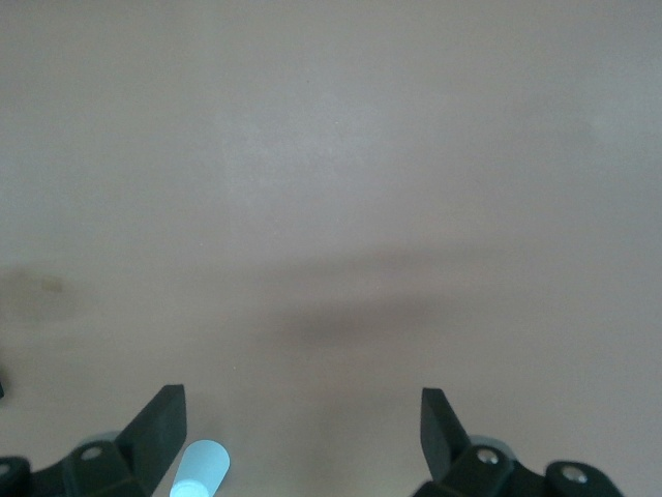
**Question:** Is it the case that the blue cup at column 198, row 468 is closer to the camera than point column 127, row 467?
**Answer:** No.

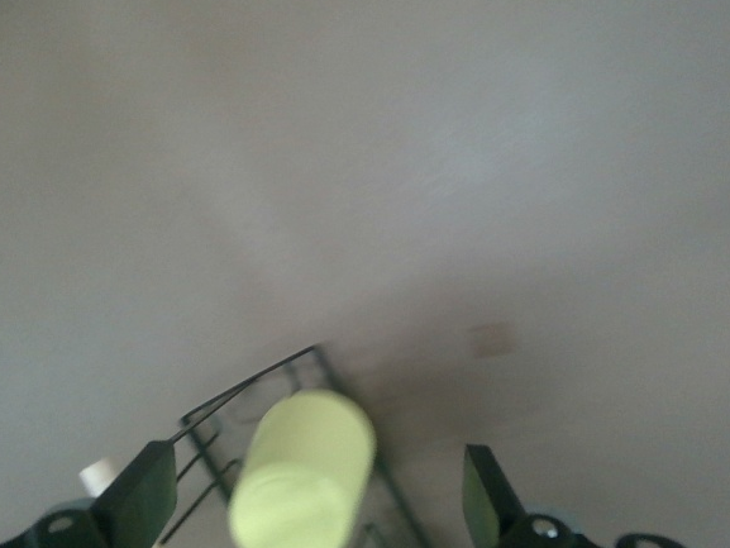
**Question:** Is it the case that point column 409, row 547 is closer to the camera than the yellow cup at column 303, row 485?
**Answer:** No.

